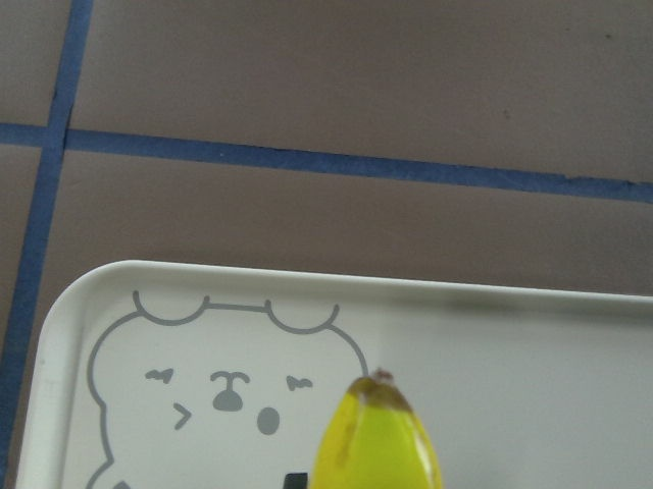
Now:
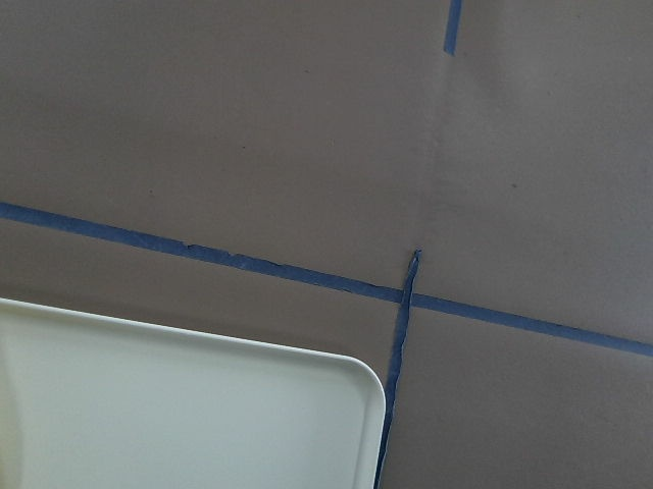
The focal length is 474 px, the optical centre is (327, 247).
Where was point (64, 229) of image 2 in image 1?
[409, 177]
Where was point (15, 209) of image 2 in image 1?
[342, 159]
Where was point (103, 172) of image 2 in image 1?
[441, 94]
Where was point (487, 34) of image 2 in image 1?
out of view
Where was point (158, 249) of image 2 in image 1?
[537, 188]
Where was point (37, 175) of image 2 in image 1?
[359, 110]
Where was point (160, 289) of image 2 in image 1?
[555, 245]
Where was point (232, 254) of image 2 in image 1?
[637, 182]
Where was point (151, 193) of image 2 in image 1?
[508, 112]
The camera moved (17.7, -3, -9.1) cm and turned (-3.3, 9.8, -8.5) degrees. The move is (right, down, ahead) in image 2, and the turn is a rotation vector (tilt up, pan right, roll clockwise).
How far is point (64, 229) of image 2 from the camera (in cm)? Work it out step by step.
In image 1: (409, 177)
Lens distortion: small
Corrected for the turn = (409, 177) rotated by (3.3, -9.8, 8.5) degrees = (339, 157)
Parallax in x = 339 - 64 = 275 px
Pixels from centre = 339 - 327 = 12 px
Depth = (focal length * move right - pixels from centre * move ahead) / parallax = (474 * 17.7 - 12 * (-9.1)) / 275 = (8389.8 - (-109.2)) / 275 = 8499 / 275 = 30.9 cm
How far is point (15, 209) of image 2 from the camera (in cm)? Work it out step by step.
In image 1: (342, 159)
Lens distortion: small
Corrected for the turn = (342, 159) rotated by (3.3, -9.8, 8.5) degrees = (276, 127)
Parallax in x = 276 - 15 = 261 px
Pixels from centre = 276 - 327 = -51 px
Depth = (focal length * move right - pixels from centre * move ahead) / parallax = (474 * 17.7 - (-51) * (-9.1)) / 261 = (8389.8 - 464.1) / 261 = 7925.7 / 261 = 30.4 cm
